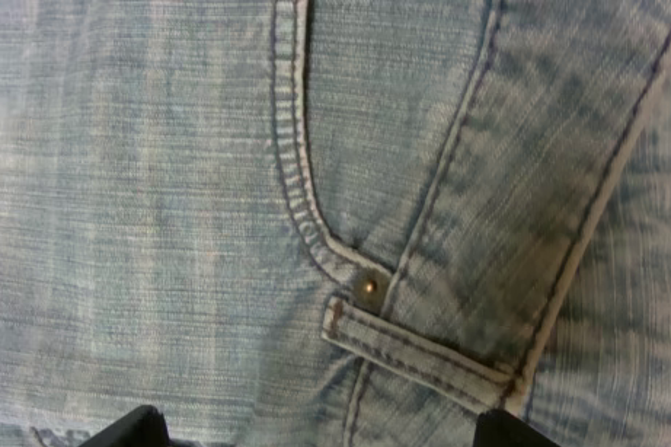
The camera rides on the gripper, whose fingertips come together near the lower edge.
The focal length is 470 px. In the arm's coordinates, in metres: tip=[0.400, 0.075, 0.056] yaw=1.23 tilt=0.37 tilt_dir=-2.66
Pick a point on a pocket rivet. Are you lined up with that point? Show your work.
Pocket rivet: pixel (367, 287)
Where the gripper would land: (355, 366)
Gap right in the image ≈ 0.003 m
Gap up in the image ≈ 0.022 m
Image right, in the arm's axes = (cos(yaw), sin(yaw)) = (cos(1.23), sin(1.23)) = (0.334, 0.942)
Image up, in the arm's axes = (-sin(yaw), cos(yaw)) = (-0.942, 0.334)
Move = gap right · image right + gap up · image up = 0.003 · (0.334, 0.942) + 0.022 · (-0.942, 0.334) = (-0.020, 0.010) m
Target = tip + move = (0.400, 0.075) + (-0.020, 0.010) = (0.380, 0.085) m
Distance to move = √((-0.020)² + 0.010²) = 0.022 m
Lined up (within 0.02 m)? 0.022 ≥ 0.02, so no
